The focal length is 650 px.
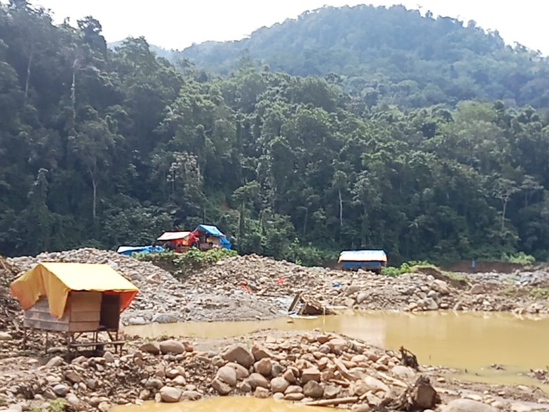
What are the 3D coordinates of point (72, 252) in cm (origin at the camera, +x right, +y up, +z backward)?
(-836, -193, -2733)

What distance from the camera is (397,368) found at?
11.1 meters

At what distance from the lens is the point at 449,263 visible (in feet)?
163

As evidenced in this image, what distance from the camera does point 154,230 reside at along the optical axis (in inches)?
1714

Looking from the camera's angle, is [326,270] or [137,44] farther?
[137,44]

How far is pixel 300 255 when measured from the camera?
45.6 m

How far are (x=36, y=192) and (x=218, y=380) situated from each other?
118 ft

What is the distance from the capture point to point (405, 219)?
51360mm

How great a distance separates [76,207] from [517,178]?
3774 cm

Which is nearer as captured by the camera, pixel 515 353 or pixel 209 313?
pixel 515 353

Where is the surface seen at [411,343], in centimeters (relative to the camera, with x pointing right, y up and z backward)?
(356, -357, -1675)

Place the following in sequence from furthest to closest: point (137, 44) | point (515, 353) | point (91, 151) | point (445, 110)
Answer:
point (445, 110) > point (137, 44) > point (91, 151) > point (515, 353)

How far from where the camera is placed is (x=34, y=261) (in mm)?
24770

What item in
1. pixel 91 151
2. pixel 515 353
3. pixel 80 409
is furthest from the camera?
pixel 91 151

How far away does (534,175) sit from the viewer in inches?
2349

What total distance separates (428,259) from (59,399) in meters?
43.9

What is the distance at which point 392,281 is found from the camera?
2787 centimetres

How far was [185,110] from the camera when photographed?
50.5m

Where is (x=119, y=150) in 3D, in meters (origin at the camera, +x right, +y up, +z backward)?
(-11.47, 4.13, -48.87)

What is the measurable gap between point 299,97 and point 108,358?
53803 millimetres

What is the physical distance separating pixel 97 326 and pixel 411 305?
16.6 meters

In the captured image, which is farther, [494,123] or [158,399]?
[494,123]

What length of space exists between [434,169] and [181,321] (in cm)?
3842
